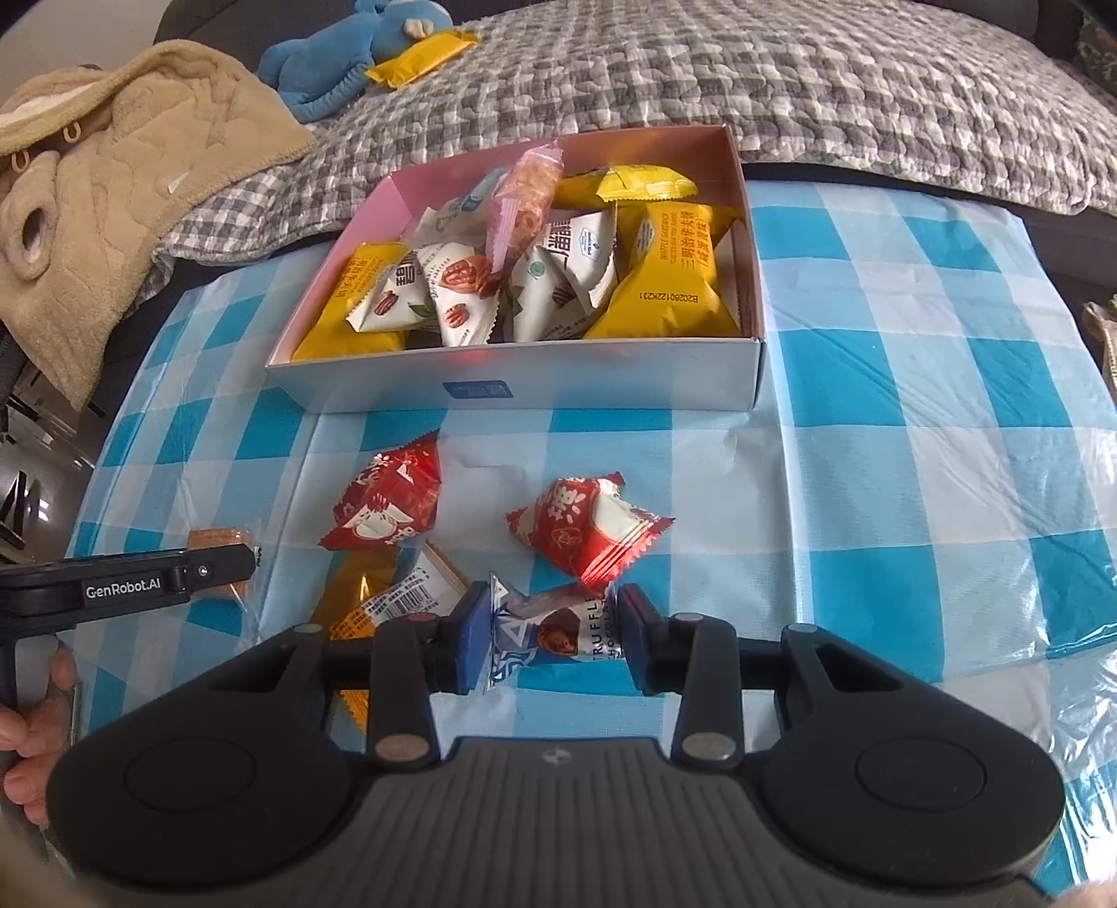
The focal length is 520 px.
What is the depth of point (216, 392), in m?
0.342
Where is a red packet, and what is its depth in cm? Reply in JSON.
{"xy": [389, 502], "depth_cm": 20.3}
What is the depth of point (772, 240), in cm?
26.6
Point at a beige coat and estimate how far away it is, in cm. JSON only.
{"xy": [180, 124], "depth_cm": 48.7}
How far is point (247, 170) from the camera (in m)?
0.436
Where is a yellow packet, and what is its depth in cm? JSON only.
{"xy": [432, 52], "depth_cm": 43.7}
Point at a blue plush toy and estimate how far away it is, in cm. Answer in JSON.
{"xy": [315, 74], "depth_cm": 49.2}
